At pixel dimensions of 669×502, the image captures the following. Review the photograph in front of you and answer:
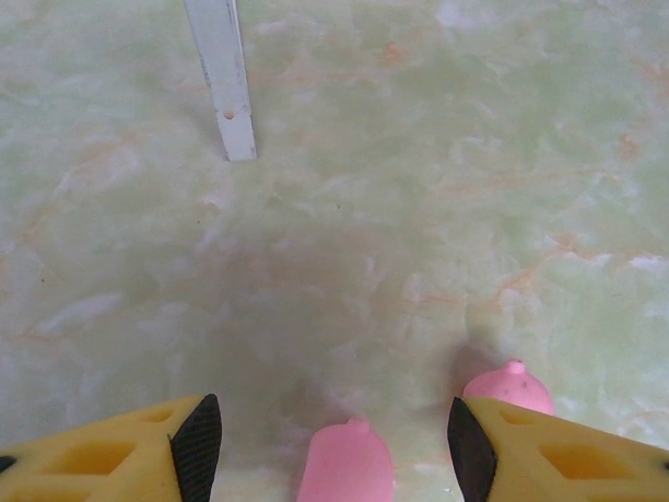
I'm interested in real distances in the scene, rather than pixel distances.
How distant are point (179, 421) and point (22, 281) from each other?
12.5 cm

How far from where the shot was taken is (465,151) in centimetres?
19.6

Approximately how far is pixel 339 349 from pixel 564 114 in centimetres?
15.8

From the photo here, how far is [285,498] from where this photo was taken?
0.484ft

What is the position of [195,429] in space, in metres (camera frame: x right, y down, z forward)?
(-0.026, 0.033, 0.079)

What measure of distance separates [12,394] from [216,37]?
0.455ft

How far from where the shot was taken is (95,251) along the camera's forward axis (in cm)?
16.5

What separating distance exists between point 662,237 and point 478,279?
0.302 feet

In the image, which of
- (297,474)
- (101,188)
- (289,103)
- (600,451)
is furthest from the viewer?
(289,103)

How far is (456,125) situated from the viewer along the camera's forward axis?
20.0 centimetres

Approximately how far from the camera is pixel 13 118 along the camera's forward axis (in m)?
0.18

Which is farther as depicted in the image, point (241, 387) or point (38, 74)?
point (38, 74)

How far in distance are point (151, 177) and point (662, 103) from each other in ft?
0.81

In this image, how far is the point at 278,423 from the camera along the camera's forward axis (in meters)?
0.15

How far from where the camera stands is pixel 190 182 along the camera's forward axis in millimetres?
178

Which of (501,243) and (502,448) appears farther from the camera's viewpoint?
(501,243)

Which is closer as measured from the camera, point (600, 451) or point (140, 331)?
point (600, 451)

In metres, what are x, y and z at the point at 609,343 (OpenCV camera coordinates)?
(0.114, 0.038, 0.176)

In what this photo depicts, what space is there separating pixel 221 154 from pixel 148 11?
0.273 feet

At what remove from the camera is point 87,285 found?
0.529ft

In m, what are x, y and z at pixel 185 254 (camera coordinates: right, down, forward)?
(-0.059, 0.001, 0.169)

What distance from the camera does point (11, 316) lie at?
15.5 centimetres

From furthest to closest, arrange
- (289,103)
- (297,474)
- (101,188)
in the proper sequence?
1. (289,103)
2. (101,188)
3. (297,474)
